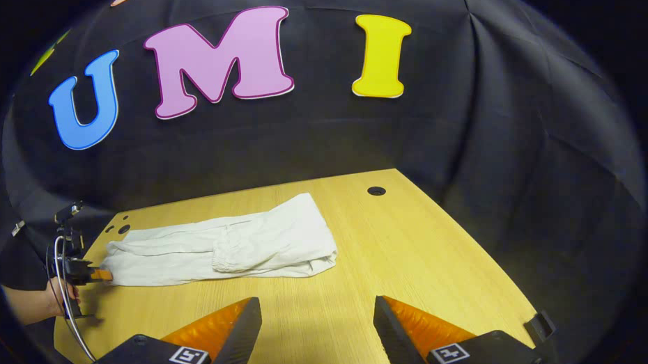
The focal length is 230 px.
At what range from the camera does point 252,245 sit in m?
0.409

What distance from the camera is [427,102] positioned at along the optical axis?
0.633 metres

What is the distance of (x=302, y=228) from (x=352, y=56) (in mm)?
500

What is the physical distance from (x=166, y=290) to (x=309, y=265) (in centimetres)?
31.8

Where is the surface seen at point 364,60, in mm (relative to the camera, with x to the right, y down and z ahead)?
(108, -371, 504)

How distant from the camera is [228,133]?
0.553 metres

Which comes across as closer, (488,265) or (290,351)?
(290,351)

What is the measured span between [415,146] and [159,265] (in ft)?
2.865

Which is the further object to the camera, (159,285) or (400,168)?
(400,168)

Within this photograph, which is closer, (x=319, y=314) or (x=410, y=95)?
(x=319, y=314)

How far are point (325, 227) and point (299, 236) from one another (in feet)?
0.204

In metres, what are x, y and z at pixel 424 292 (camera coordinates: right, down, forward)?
(0.183, 0.216, 0.319)

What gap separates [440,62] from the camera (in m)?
0.534

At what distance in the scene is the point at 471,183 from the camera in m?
0.699

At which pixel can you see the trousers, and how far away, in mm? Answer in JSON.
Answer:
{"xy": [230, 247], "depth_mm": 406}

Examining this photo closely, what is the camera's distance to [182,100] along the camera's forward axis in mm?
443

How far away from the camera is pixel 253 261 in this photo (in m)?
0.371

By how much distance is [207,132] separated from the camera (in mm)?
528
